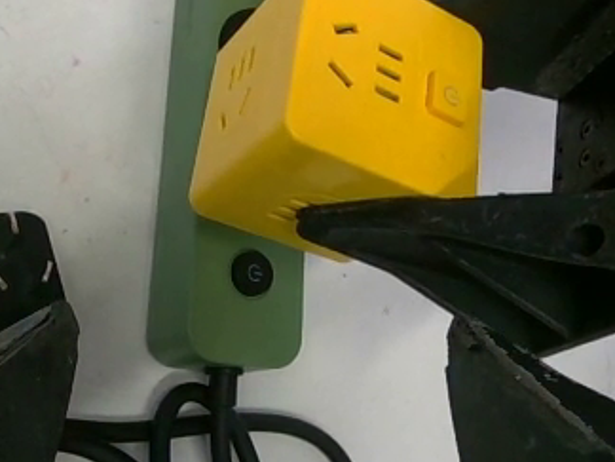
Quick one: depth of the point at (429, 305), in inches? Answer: 13.6 inches
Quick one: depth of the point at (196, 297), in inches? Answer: 9.3 inches
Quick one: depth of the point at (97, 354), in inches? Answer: 9.7 inches
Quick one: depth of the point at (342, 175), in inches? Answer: 7.2 inches
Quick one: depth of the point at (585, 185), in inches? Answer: 8.7 inches
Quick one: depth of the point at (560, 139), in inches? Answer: 9.5 inches
